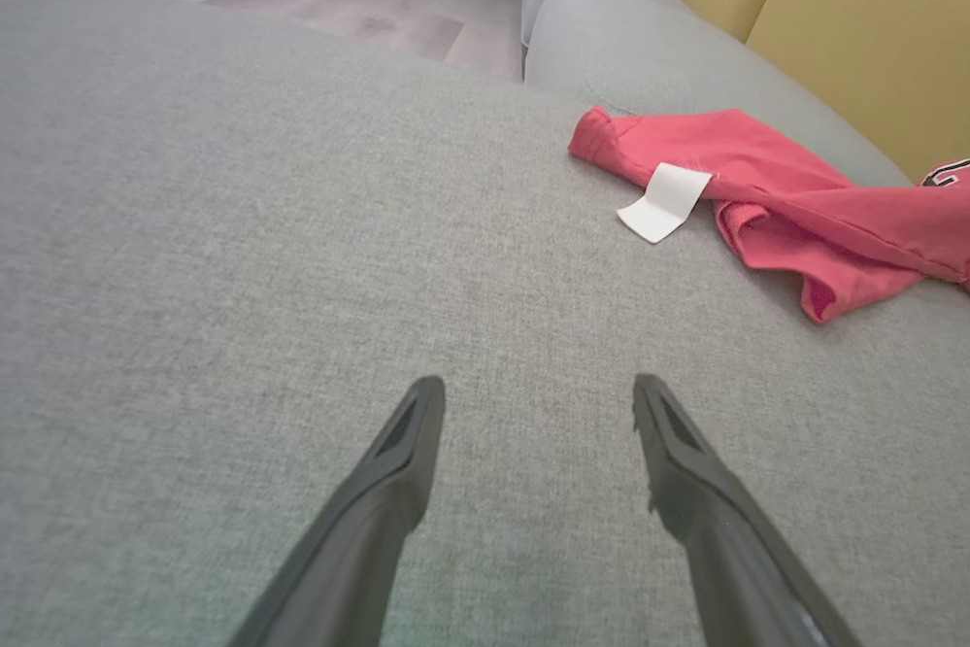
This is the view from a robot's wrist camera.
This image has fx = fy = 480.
**Question:** Check whether the white tag measures more than 1 cm from side to side.
**Answer:** Yep

